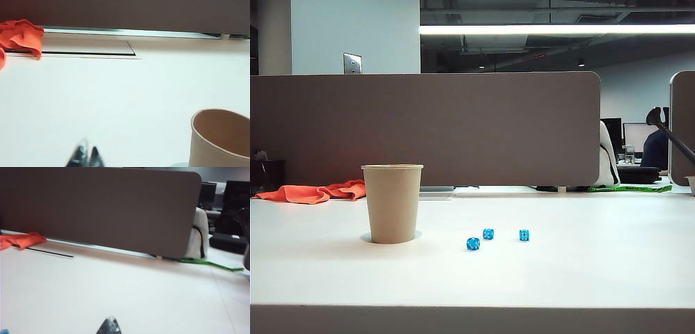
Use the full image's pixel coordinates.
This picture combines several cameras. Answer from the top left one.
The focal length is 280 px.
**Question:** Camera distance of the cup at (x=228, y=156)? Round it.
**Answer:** Somewhere near 0.24 metres.

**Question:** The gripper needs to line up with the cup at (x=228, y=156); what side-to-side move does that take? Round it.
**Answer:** That's 0.11 metres right.

